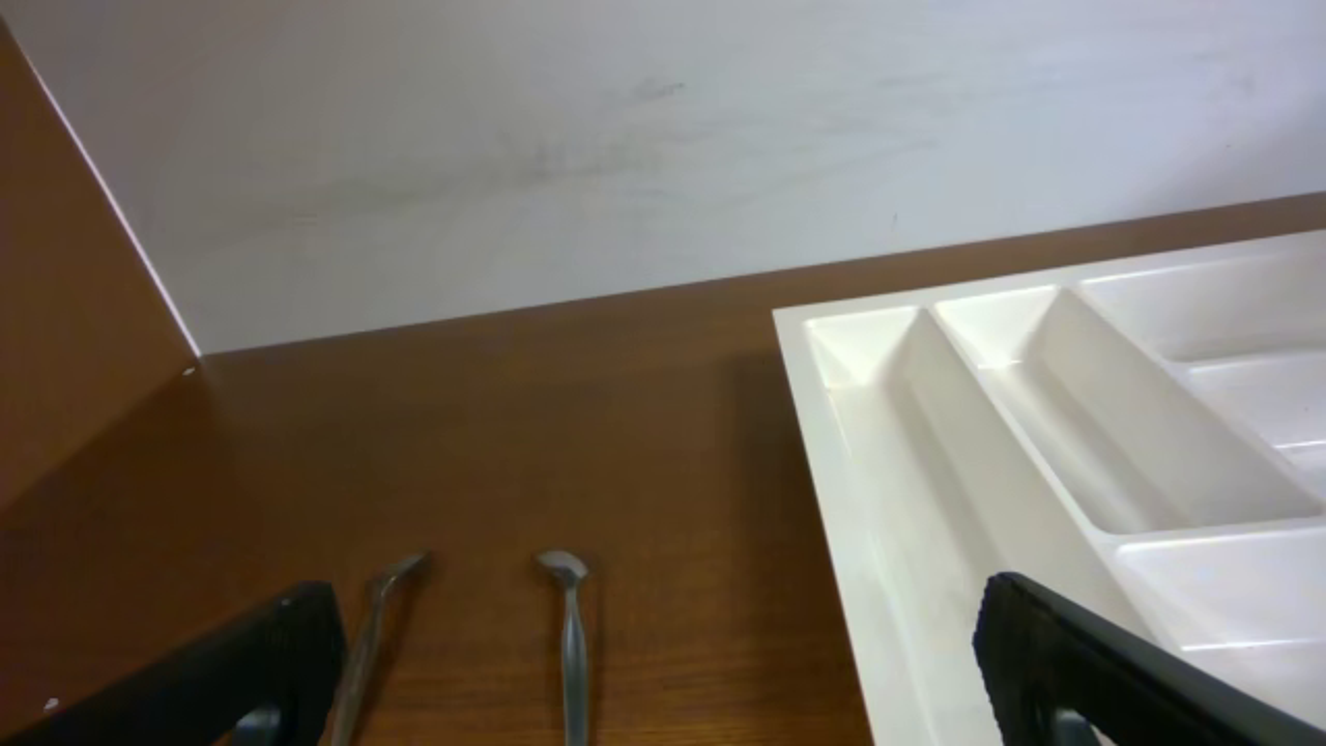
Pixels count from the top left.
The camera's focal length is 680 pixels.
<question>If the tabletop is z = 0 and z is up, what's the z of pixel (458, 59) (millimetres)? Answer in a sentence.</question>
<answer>Measured up from the tabletop, pixel (458, 59) is at 214mm.</answer>
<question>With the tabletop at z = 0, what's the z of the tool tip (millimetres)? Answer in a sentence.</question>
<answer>The tool tip's height over the tabletop is 166mm.</answer>
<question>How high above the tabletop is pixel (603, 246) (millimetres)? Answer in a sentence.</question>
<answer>Pixel (603, 246) is 45mm above the tabletop.</answer>
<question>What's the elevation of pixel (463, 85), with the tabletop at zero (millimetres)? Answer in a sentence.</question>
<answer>Relative to the tabletop, the height of pixel (463, 85) is 195mm.</answer>
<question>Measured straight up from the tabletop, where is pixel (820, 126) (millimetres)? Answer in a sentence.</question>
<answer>Measured up from the tabletop, pixel (820, 126) is at 115mm.</answer>
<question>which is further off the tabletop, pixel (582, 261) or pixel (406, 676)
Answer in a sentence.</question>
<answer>The one that's higher is pixel (582, 261).</answer>
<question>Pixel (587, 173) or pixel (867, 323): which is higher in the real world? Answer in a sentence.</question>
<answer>The one that's higher is pixel (587, 173).</answer>
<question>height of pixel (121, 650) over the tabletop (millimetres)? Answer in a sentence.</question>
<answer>Measured up from the tabletop, pixel (121, 650) is at 0mm.</answer>
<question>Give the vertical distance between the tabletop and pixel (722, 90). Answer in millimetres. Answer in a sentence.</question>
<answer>Relative to the tabletop, the height of pixel (722, 90) is 155mm.</answer>
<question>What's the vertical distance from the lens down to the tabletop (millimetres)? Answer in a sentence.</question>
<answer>The lens's height over the tabletop is 242mm.</answer>
